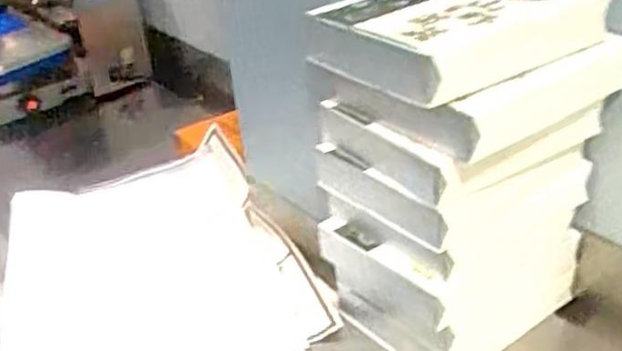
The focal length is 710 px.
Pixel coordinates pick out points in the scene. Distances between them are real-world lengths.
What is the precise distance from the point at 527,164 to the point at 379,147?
5.25 inches

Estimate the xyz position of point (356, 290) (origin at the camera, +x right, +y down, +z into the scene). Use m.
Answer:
(0.048, 0.121, 0.749)

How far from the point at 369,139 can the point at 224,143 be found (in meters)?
0.432

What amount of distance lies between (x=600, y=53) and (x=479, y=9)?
121 mm

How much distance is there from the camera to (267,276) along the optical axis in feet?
3.678

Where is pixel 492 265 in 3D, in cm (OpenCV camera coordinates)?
(17.1, 8.5, 67.8)

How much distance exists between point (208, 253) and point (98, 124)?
404 millimetres

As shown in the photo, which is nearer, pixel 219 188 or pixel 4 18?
pixel 219 188

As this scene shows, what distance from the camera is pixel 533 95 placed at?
55.4cm

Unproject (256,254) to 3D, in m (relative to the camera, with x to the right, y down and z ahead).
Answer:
(-0.085, 0.123, 1.102)

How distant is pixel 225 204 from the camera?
1.078 meters

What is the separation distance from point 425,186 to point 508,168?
0.279ft

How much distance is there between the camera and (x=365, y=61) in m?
0.598

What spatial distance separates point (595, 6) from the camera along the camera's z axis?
0.628m

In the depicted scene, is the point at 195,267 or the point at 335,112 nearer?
the point at 335,112

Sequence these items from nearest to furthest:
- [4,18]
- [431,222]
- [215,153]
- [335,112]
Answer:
[431,222]
[335,112]
[215,153]
[4,18]

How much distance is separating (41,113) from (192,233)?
1.396ft

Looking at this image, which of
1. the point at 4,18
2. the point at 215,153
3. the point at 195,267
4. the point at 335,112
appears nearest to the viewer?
the point at 335,112

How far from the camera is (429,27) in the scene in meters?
0.560

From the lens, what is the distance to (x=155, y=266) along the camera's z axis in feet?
3.871

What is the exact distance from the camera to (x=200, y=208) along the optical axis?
3.580 ft

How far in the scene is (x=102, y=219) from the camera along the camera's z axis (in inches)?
43.24

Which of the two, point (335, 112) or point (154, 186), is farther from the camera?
point (154, 186)
